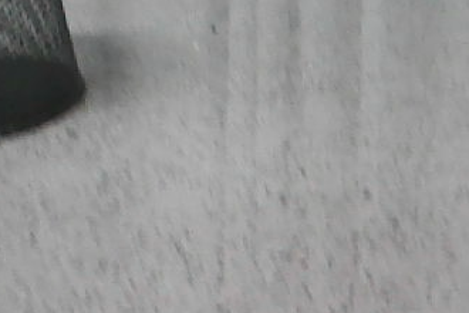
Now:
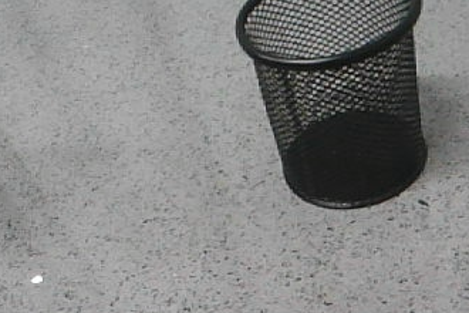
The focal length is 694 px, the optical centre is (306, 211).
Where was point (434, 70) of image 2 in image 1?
[108, 28]
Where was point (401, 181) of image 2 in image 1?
[42, 111]
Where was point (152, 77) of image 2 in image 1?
out of view
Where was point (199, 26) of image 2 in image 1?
out of view
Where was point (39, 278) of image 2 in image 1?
out of view
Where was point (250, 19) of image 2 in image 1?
out of view
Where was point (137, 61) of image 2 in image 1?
out of view
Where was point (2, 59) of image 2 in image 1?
out of view
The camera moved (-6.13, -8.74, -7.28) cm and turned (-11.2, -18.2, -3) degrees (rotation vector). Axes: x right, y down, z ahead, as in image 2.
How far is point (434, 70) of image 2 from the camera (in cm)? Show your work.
Match in image 1: (108, 28)
Lens distortion: small
Without the rotation = (108, 28) rotated by (11.2, 18.2, 3) degrees = (342, -123)
Disparity in y = -123 - 70 = -193 px
Pixels from centre = -123 - 211 = -334 px
Depth = (focal length * move down - pixels from centre * move ahead) / disparity = (694 * (-8.74) - (-334) * (-7.28)) / (-193) = (-6065.56 - 2431.52) / (-193) = -8497.08 / (-193) = 44.0 cm
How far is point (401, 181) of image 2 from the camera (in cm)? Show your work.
Match in image 1: (42, 111)
Lens distortion: small
Without the rotation = (42, 111) rotated by (11.2, 18.2, 3) degrees = (277, -31)
Disparity in y = -31 - 181 = -212 px
Pixels from centre = -31 - 211 = -242 px
Depth = (focal length * move down - pixels from centre * move ahead) / disparity = (694 * (-8.74) - (-242) * (-7.28)) / (-212) = (-6065.56 - 1761.76) / (-212) = -7827.32 / (-212) = 36.9 cm
